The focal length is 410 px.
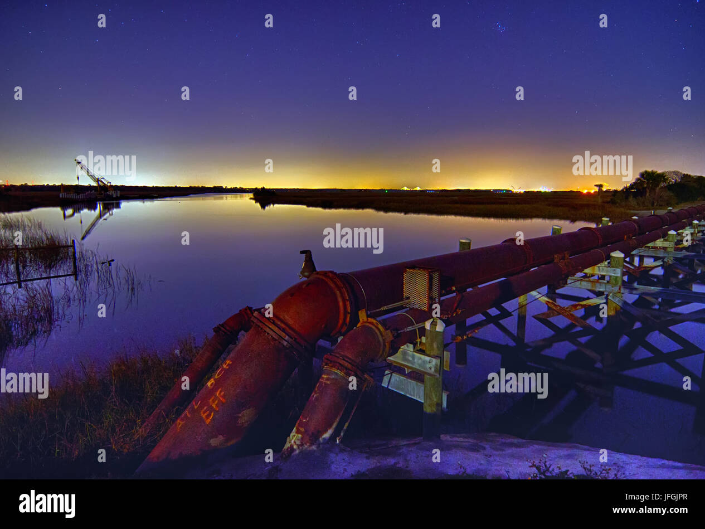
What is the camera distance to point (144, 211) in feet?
194

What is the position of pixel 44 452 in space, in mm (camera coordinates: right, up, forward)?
(-3870, -2358, 5133)

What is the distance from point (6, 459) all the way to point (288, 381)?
151 inches

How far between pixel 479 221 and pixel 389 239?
1733cm

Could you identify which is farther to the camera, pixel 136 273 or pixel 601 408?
pixel 136 273

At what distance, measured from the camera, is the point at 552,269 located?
852cm

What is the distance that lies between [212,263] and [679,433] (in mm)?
20527

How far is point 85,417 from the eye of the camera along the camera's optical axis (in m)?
5.96

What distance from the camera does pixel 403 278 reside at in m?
5.66

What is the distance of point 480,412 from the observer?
22.9 feet

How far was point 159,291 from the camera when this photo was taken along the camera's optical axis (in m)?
15.9

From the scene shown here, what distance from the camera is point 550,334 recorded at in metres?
11.1

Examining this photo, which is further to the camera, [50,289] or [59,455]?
[50,289]

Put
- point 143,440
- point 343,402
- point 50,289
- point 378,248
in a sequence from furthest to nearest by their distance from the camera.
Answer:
point 378,248 → point 50,289 → point 143,440 → point 343,402

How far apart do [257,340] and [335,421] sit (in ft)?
3.99

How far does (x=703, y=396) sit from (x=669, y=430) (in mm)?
1725

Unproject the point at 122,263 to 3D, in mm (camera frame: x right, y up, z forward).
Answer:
(-11596, 58, 20586)

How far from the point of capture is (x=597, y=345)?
391 inches

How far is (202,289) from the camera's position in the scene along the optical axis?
1651 cm

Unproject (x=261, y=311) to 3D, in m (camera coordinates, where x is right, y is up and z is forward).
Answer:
(-1.05, -0.55, 4.71)

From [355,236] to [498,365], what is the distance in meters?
24.1

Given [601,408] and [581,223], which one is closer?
[601,408]

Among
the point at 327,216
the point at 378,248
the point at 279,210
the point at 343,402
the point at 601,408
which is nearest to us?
the point at 343,402
